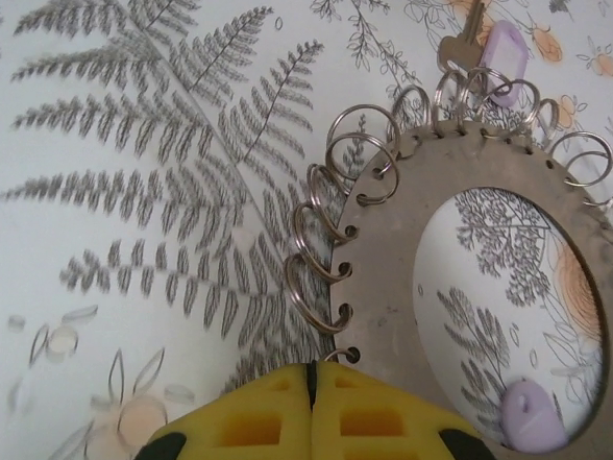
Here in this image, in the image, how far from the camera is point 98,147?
10.0 cm

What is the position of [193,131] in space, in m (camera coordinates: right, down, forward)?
(-0.031, -0.027, 0.111)

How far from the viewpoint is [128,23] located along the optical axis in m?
0.11

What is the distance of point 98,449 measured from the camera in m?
0.08

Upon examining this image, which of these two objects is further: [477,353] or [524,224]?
[524,224]

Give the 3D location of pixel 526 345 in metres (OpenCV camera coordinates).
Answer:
(0.074, 0.039, 0.137)

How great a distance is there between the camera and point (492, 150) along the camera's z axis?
154mm

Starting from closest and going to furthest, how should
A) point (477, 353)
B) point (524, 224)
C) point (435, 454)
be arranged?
1. point (435, 454)
2. point (477, 353)
3. point (524, 224)

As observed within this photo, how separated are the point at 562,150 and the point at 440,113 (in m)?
0.07

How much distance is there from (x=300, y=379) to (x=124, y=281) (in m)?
0.05

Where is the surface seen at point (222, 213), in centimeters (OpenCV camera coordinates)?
(-2.2, -0.4, 10.8)

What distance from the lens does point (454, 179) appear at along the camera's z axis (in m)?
0.14

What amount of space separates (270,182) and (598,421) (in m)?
0.14

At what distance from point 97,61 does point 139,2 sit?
0.02 metres

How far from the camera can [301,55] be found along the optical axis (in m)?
0.13

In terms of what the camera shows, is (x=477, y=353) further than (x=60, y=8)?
Yes

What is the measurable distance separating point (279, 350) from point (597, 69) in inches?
8.56

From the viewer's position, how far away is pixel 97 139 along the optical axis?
101mm

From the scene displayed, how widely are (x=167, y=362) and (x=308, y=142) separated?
0.07m

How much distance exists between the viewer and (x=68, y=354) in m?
0.09

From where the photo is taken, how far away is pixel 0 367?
0.08m

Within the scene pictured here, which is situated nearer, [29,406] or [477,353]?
[29,406]

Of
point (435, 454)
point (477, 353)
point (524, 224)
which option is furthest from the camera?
point (524, 224)
